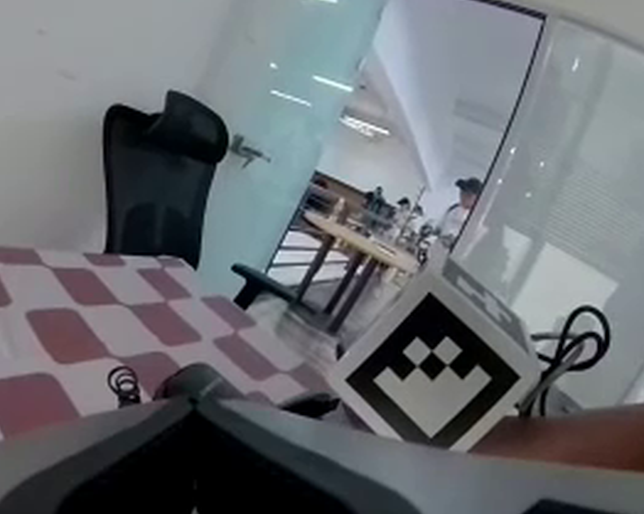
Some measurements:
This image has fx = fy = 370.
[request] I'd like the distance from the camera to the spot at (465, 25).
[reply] About 214.6 centimetres from the camera.
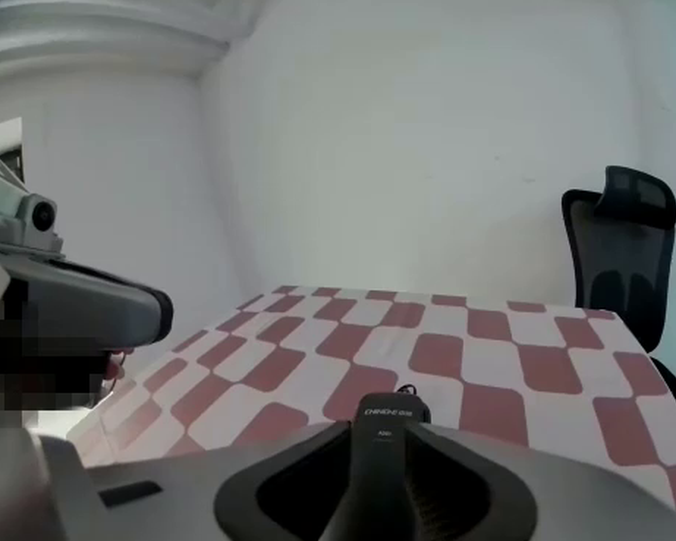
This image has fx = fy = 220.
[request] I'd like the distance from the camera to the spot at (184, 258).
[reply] About 119.5 centimetres from the camera.
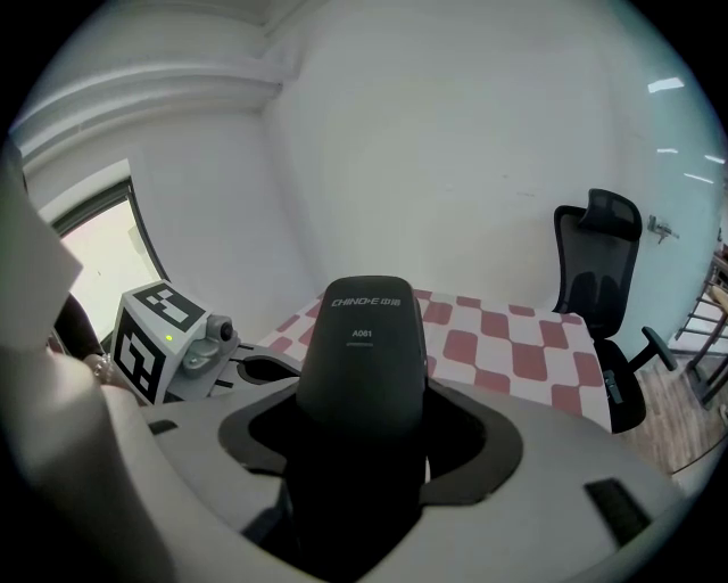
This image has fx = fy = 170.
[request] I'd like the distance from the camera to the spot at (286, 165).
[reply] About 107.8 centimetres from the camera.
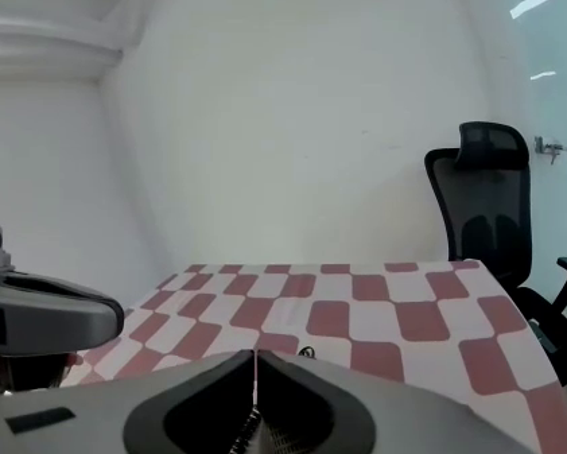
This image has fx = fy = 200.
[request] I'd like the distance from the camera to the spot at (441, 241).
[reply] About 87.7 centimetres from the camera.
